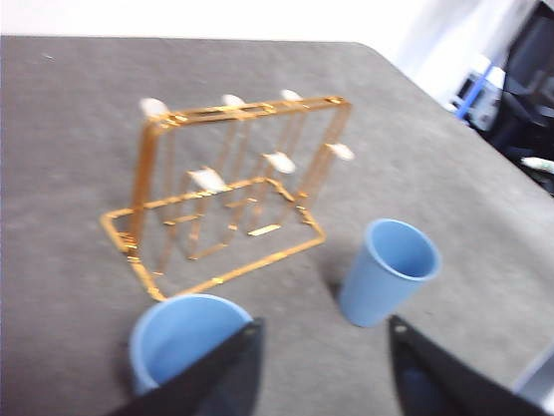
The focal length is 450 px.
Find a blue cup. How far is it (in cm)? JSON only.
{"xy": [397, 258], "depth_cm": 50.4}
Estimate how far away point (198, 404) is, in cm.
8.4
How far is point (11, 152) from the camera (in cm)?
49.5
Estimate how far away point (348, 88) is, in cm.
91.6
